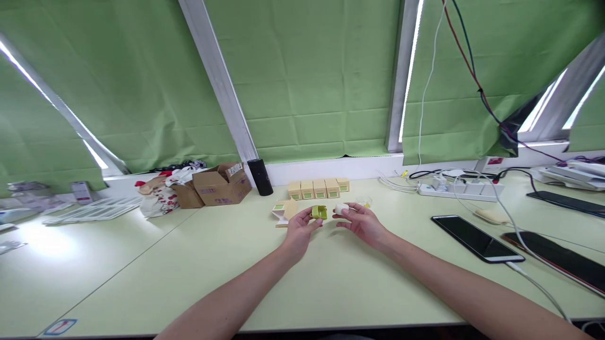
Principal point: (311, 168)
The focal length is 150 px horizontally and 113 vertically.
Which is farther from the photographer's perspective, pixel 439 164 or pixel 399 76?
pixel 439 164

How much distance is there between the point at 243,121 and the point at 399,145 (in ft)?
2.613

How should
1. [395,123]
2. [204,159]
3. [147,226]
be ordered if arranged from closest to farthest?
[147,226]
[395,123]
[204,159]

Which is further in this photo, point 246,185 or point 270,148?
point 270,148

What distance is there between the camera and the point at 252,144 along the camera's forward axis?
776 millimetres

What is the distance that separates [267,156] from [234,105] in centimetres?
34.7

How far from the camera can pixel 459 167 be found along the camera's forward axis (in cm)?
77.5

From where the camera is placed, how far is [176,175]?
66.5cm

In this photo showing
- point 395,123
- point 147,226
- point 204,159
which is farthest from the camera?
point 204,159

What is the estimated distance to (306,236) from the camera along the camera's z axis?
0.334 meters

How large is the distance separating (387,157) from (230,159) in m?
0.855

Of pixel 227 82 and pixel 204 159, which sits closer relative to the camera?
pixel 227 82

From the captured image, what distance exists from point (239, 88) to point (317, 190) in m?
0.661

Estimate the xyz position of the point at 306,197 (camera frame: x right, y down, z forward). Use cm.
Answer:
(-1.9, 16.0, 63.5)

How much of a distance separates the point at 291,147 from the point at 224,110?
37.6 centimetres

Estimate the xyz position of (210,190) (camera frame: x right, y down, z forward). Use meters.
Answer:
(-0.407, 0.118, 0.617)

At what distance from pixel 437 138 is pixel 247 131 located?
932mm

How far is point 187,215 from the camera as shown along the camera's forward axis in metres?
0.616

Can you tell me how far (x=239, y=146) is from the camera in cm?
76.4

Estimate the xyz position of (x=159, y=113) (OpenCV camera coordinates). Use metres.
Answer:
(-0.723, -0.351, 0.722)

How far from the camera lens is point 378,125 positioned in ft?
2.517

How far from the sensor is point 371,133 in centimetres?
79.1

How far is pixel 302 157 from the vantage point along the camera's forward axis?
0.845m
